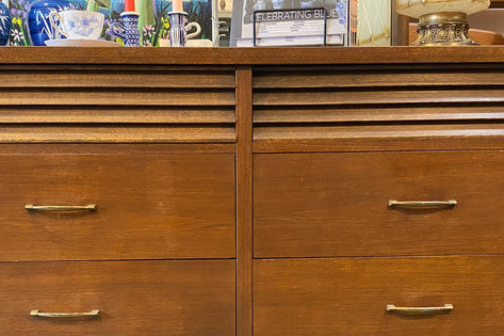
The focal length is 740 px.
Input: Need depth of point (144, 205) from the camera. No need to be exact. Say it as you would aloud.
Output: one hundred thirty-six centimetres
Input: Work out how far the wooden lowboy dresser at (230, 222) is from the slatted drawer panel at (52, 104). No need to be exact. Say it as you would aloud.
Output: thirty-nine centimetres
Input: Depth estimate for point (280, 131), please. No need to be exact. Say it as you would aloud.
Output: one hundred thirty-seven centimetres
Input: How far is point (280, 131) away from the white ceramic mug at (77, 24)? No need to be exact. Say it as you would aloud.
Output: forty-eight centimetres
Input: Give me the depth of the slatted drawer panel at (52, 104). No need to be exact. Say it as you would aloud.
Output: one hundred thirty-four centimetres
